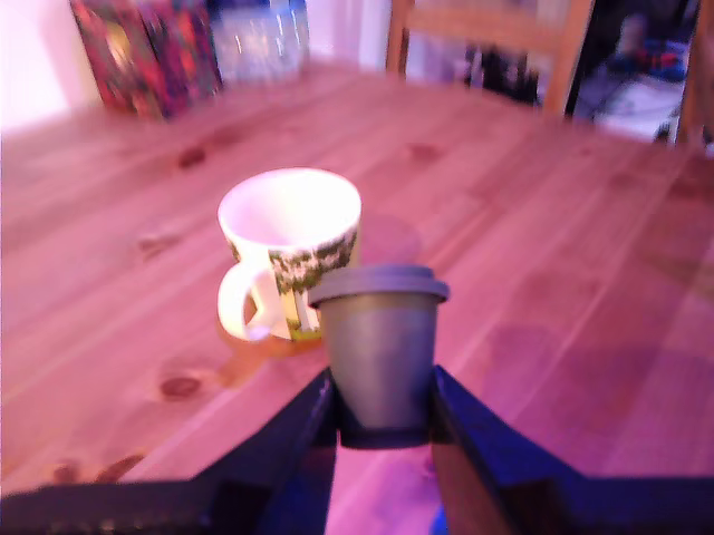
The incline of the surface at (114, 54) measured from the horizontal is 89 deg.
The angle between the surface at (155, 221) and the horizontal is 0 deg.
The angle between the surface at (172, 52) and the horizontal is 87 deg.
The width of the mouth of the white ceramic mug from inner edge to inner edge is 76 mm.
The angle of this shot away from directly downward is 49 deg.
